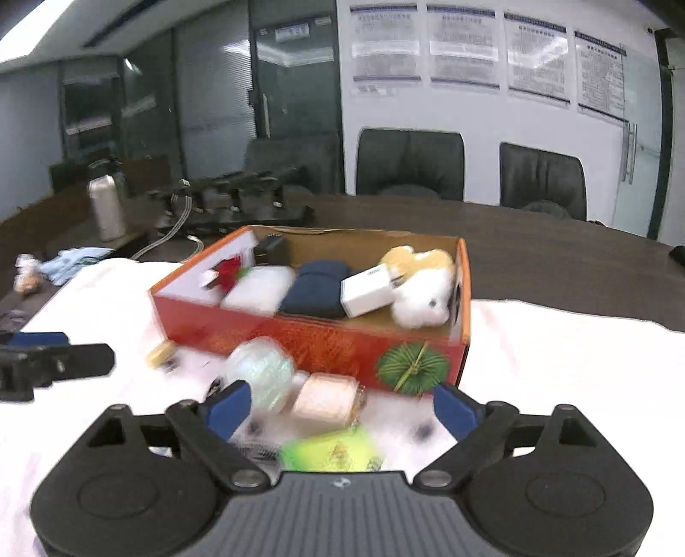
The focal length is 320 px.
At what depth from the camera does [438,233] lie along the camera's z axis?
622 millimetres

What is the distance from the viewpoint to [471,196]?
2.573 m

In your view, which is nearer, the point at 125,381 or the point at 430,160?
the point at 125,381

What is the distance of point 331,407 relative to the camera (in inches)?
8.89

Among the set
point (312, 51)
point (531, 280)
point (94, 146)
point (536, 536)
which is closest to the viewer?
point (536, 536)

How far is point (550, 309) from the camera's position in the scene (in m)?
0.365

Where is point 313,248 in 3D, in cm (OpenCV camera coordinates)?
(-4.5, -9.0, 46.5)

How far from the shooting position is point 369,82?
227.7 centimetres

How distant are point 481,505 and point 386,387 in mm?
220

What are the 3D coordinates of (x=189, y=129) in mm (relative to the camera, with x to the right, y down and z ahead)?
(-1790, -2086, 2951)

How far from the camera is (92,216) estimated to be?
143.4cm

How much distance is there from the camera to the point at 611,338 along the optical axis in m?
0.300

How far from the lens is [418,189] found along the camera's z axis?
1.297 metres

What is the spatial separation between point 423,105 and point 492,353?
270.9 cm

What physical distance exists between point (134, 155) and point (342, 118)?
9.524 feet

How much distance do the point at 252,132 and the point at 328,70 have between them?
101.5 centimetres

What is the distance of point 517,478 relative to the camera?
0.051 meters

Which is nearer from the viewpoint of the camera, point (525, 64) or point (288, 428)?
point (288, 428)

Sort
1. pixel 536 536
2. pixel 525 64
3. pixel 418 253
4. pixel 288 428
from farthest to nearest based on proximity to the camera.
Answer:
pixel 525 64 → pixel 418 253 → pixel 288 428 → pixel 536 536

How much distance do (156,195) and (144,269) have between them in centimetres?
22.4

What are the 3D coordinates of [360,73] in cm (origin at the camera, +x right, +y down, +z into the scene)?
(14.0, -208.2, 224.8)

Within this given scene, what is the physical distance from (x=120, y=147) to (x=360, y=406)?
4.776m

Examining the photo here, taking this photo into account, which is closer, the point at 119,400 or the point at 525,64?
the point at 119,400
